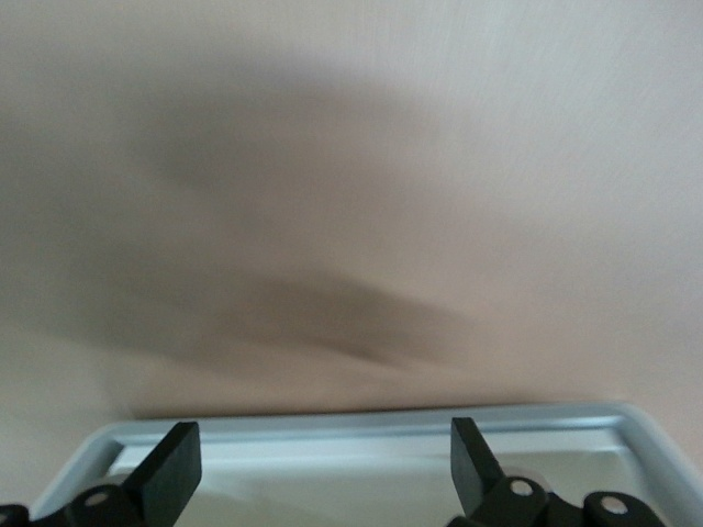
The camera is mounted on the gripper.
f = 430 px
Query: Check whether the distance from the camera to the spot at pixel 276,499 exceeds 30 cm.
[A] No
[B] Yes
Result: A
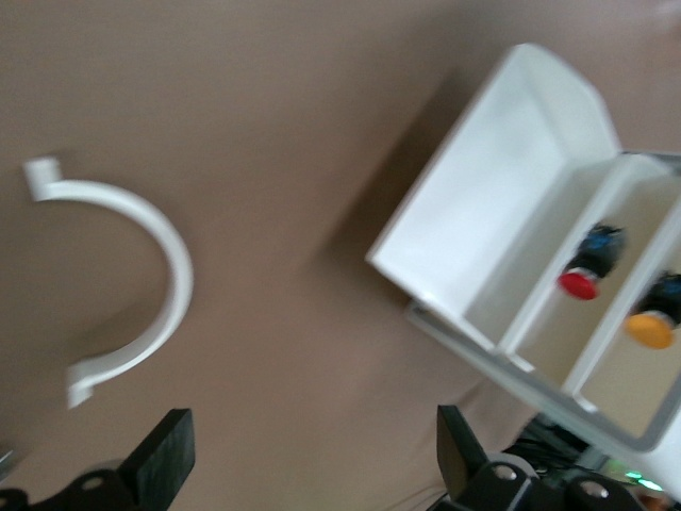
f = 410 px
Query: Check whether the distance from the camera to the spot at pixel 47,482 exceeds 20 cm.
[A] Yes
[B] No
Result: A
